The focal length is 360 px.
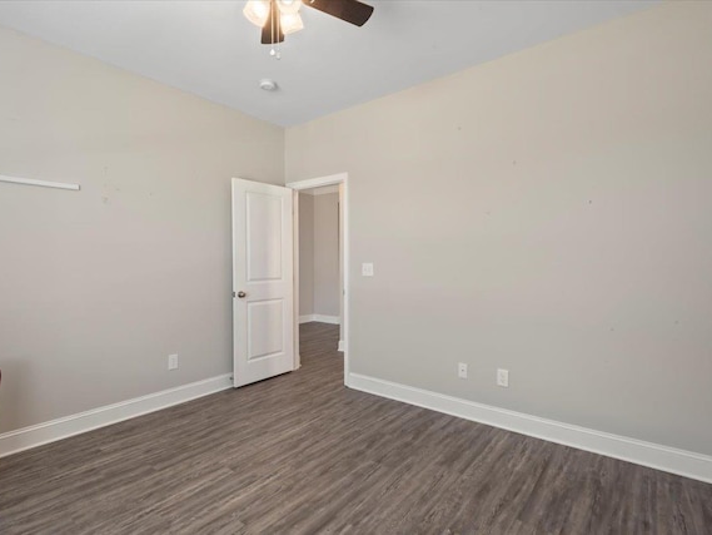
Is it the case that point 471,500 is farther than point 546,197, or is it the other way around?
point 546,197

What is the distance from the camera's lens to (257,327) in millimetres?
3737

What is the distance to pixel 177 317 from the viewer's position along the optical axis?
3206 millimetres

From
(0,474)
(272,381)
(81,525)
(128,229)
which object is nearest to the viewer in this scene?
(81,525)

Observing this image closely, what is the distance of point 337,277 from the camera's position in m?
7.26

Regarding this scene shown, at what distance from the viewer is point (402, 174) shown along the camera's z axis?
3345mm

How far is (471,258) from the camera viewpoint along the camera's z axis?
2975 millimetres

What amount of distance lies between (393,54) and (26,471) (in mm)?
3693

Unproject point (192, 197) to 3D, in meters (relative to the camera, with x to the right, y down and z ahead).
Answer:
(-1.54, -0.65, 3.31)

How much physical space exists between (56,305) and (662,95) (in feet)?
13.9

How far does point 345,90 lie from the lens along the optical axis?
3282mm

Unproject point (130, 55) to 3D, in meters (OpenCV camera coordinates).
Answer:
(-1.70, -1.59, 2.64)

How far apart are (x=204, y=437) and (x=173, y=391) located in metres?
0.81

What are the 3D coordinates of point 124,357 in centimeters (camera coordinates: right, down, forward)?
(-189, 73, 286)

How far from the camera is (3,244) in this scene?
2.27 m

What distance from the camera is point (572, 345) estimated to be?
256 centimetres

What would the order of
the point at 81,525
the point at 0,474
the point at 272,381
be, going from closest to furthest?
the point at 81,525
the point at 0,474
the point at 272,381

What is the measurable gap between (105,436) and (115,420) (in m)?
0.24

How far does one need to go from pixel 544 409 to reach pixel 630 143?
73.6 inches

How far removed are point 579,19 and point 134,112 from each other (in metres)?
3.32

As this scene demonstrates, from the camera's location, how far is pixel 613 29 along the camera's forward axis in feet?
7.87

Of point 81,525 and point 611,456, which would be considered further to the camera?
point 611,456

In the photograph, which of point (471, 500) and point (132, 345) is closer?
point (471, 500)
